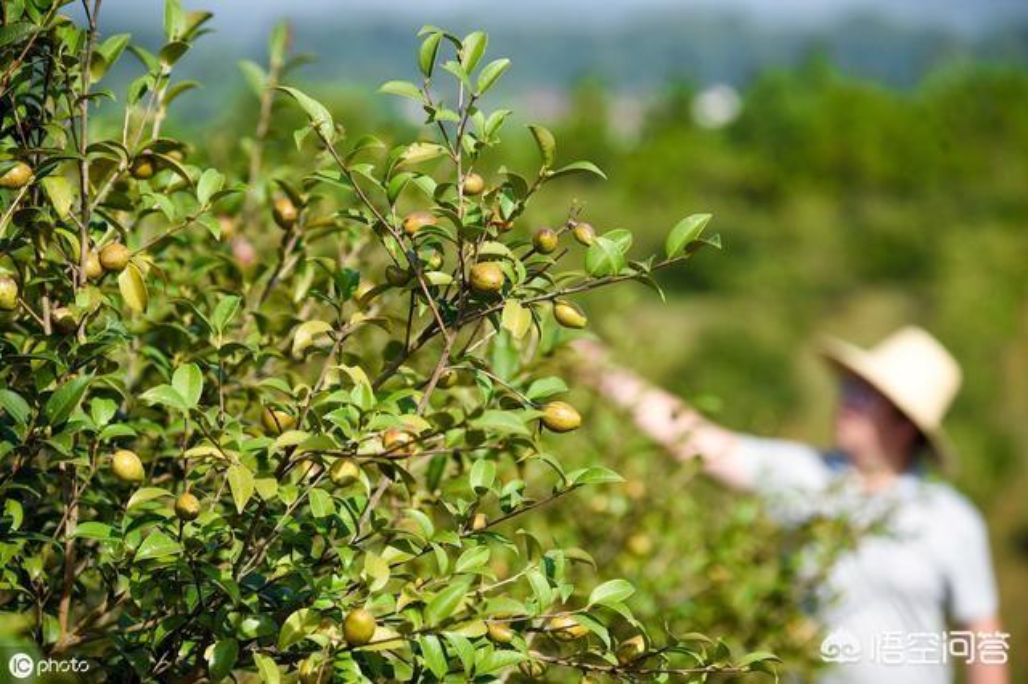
(1) Looking at this photo, what's the depth of the straw hat at [908, 378]? Use a full sentence.
Solution: From the viewpoint of this photo, the straw hat at [908, 378] is 3.14 metres away.
